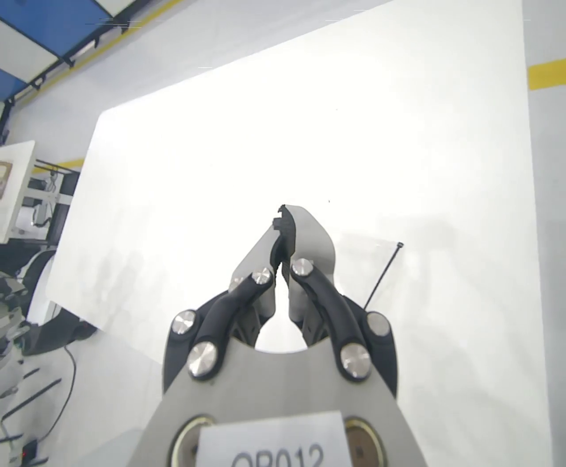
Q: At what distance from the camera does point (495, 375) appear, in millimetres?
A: 176 millimetres.
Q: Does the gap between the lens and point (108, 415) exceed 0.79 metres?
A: Yep.
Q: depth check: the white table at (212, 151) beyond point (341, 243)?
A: Yep.
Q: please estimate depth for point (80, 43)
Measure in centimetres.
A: 231.5 centimetres.
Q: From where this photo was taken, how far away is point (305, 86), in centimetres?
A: 31.2 centimetres.
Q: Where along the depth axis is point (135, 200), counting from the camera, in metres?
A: 0.460 metres.
